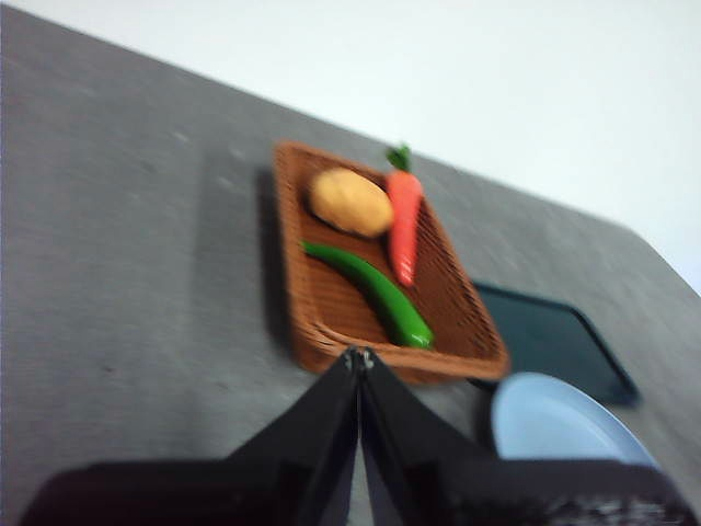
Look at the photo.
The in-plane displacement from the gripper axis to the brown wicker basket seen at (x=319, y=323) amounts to 2.7 centimeters left and 8.3 centimeters down.
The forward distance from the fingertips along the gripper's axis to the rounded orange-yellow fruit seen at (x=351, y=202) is 38.8 centimeters.
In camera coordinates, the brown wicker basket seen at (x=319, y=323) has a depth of 33.2 centimeters.
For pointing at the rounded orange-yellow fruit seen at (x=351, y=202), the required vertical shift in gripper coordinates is down.
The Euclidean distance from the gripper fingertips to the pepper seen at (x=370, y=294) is 33.2 centimeters.
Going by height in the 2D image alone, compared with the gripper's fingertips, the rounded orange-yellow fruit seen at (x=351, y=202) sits higher.
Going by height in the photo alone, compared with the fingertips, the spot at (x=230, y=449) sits lower.
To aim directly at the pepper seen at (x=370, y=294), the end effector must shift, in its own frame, down.
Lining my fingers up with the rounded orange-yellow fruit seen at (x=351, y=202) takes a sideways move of 0.9 centimeters left.
